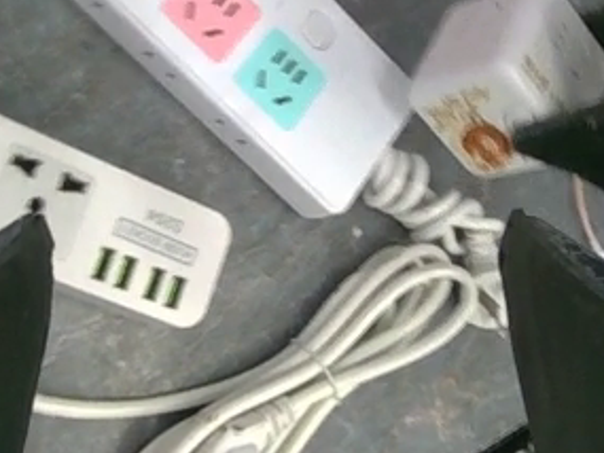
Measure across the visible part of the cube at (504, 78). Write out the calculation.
Actual span ≈ 7.5 cm
Endpoints: (443, 140), (575, 8)
Span in the image = √((575 − 443)² + (140 − 8)²) = 187 px
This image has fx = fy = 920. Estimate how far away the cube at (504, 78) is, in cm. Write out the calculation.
Depth = focal length × actual span / span in the image = 920 × 7.5 / 187 = 36.9 cm
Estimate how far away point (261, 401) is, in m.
0.376
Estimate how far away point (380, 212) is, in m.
0.448
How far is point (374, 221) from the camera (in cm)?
44.6
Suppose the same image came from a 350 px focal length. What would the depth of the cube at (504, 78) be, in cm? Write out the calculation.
Depth = focal length × actual span / span in the image = 350 × 7.5 / 187 = 14.0 cm
